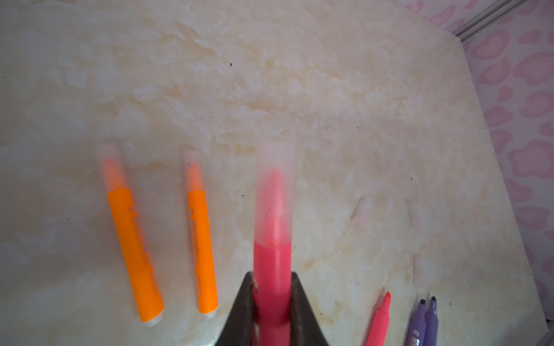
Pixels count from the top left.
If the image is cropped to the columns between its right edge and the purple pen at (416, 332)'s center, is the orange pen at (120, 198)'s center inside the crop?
no
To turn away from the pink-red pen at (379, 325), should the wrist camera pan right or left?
left
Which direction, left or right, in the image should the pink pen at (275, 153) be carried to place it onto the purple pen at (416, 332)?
right
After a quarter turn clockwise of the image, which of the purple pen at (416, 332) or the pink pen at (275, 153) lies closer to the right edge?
the pink pen
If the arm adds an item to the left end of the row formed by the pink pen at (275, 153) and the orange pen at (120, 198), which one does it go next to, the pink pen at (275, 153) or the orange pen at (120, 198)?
the orange pen
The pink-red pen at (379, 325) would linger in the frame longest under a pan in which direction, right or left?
right
